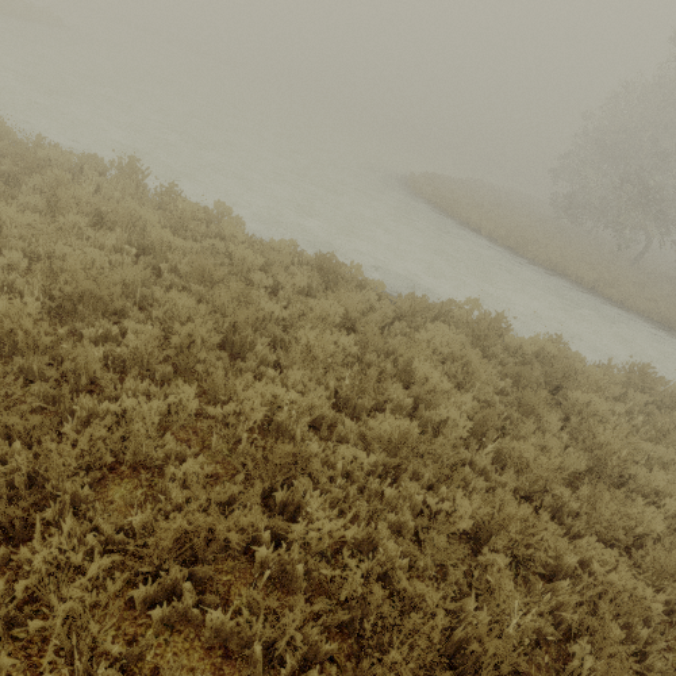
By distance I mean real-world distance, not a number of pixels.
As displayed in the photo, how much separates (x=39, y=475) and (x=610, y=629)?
483cm

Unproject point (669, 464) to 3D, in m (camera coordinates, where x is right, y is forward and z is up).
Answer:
(5.47, 7.12, -2.10)

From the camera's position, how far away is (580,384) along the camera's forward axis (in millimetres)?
8133

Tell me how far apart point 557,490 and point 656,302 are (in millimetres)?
17558

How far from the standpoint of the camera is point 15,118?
39.5ft

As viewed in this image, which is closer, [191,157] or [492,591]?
[492,591]

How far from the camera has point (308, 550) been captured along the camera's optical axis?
142 inches

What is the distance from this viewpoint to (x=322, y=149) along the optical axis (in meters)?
27.7

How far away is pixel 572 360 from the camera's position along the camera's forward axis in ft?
30.9

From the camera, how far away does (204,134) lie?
19.5 m

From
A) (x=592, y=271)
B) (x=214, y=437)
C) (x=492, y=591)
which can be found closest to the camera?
(x=492, y=591)

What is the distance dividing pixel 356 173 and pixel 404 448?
70.7 feet

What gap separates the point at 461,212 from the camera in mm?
22617

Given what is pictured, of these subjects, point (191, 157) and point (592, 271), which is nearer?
point (191, 157)

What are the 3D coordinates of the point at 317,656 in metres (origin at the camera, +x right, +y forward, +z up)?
(-0.15, 3.01, -2.31)

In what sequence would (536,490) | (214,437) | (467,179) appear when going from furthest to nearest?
1. (467,179)
2. (536,490)
3. (214,437)

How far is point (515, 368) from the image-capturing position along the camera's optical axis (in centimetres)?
772

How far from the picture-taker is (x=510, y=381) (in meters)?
7.45

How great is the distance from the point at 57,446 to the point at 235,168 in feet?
49.2

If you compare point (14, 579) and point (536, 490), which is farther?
point (536, 490)

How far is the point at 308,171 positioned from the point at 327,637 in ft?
65.2
